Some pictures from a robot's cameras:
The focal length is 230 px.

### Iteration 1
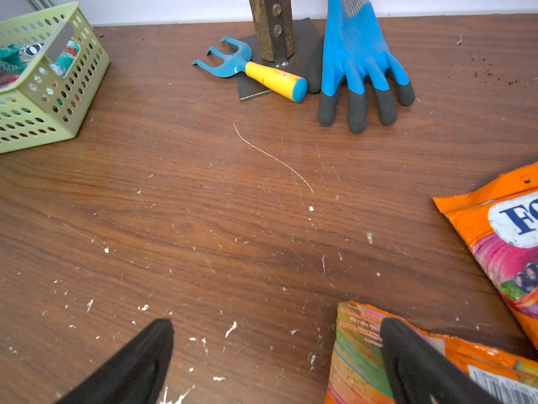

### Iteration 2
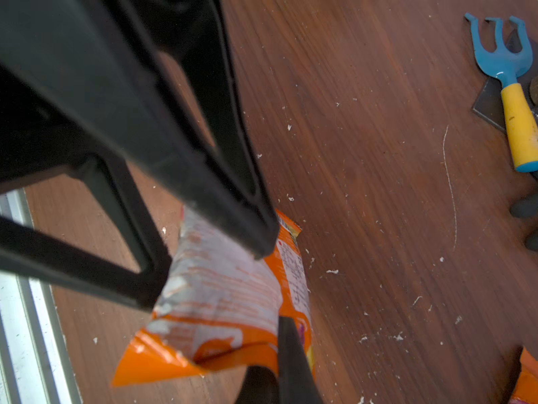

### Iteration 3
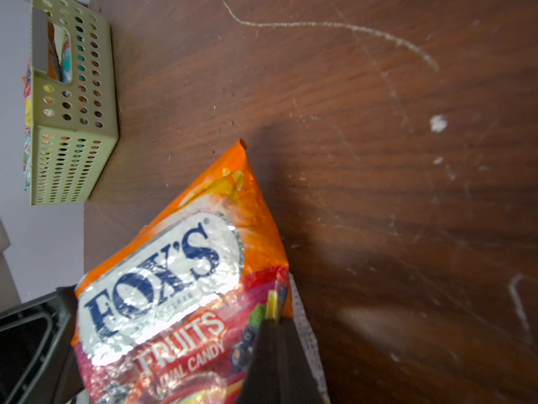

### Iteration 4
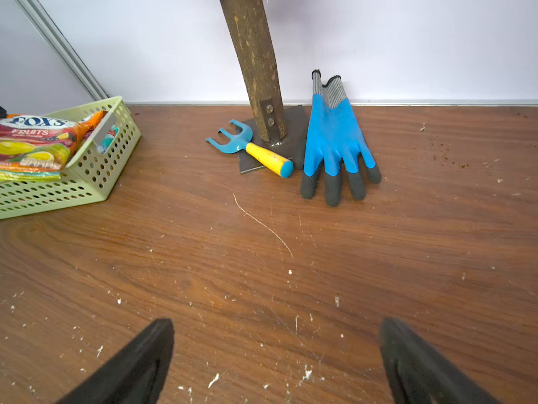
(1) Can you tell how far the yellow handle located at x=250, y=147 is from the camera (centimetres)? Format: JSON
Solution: {"answer_cm": 38.7}
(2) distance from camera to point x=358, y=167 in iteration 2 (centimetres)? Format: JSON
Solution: {"answer_cm": 26.8}
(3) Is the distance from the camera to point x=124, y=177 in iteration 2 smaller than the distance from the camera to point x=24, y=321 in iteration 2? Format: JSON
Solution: {"answer": true}
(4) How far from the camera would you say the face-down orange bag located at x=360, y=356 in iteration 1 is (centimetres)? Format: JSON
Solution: {"answer_cm": 15.1}
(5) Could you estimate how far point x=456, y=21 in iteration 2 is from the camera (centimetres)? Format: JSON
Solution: {"answer_cm": 32.2}
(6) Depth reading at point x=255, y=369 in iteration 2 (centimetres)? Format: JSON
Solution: {"answer_cm": 6.8}
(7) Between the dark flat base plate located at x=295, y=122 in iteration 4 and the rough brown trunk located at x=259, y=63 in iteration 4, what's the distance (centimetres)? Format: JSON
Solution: {"answer_cm": 14.0}
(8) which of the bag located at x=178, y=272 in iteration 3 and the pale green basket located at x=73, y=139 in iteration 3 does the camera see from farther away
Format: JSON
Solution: {"answer": "pale green basket"}
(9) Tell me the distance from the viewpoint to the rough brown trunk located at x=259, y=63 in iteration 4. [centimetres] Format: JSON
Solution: {"answer_cm": 31.1}
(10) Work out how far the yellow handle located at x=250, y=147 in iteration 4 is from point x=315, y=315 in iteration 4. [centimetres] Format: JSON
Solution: {"answer_cm": 26.1}
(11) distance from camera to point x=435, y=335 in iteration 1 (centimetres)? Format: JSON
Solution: {"answer_cm": 16.1}
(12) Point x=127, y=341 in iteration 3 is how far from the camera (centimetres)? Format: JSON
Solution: {"answer_cm": 9.5}
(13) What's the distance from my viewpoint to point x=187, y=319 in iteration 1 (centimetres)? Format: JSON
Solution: {"answer_cm": 19.6}
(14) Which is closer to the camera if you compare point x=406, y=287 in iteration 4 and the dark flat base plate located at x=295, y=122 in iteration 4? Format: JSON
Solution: {"answer": "point x=406, y=287 in iteration 4"}
